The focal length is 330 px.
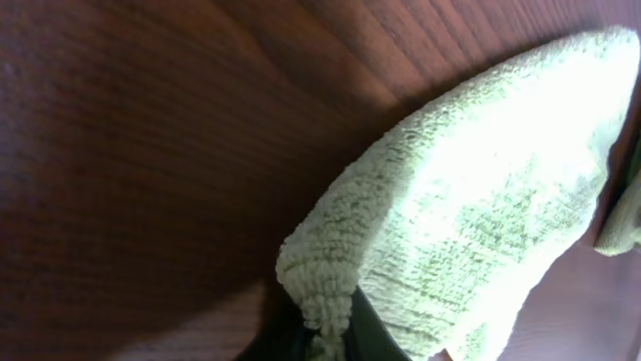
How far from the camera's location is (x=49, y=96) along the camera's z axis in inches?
2.52

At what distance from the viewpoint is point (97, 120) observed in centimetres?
6.9

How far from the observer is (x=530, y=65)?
159mm

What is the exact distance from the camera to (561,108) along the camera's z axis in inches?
7.56

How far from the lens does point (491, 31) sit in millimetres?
152

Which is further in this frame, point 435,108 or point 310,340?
point 435,108

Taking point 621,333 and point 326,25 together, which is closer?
point 326,25

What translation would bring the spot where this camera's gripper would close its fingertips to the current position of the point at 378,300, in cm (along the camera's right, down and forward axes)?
(2.2, 1.3, 3.2)

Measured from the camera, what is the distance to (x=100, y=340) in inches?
3.12

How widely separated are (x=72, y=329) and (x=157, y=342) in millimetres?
21

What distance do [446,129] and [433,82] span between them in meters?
0.022

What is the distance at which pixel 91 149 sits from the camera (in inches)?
2.75

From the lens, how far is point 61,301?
0.238ft

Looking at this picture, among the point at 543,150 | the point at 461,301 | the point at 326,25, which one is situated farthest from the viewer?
the point at 543,150

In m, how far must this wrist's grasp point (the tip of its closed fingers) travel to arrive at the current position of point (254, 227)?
0.028

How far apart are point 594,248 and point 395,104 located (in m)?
0.371

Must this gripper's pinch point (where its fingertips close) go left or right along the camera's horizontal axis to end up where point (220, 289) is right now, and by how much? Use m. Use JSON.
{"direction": "left", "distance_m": 0.029}

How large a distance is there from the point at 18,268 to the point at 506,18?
0.202 m

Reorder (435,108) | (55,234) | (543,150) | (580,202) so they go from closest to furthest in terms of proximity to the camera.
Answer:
(55,234) < (435,108) < (543,150) < (580,202)

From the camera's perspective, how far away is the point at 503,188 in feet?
0.562

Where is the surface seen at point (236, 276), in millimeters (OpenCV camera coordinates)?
(-26, 29, 98)

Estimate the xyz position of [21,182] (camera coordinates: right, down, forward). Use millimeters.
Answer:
(-60, 0, 64)

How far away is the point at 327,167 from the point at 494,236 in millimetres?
111

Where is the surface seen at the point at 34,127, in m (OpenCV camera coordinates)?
(-0.057, -0.011, 0.064)

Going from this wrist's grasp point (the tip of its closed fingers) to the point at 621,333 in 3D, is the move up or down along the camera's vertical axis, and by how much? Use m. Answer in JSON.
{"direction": "down", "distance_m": 0.253}

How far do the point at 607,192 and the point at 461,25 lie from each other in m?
0.320

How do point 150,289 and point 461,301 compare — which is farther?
point 461,301
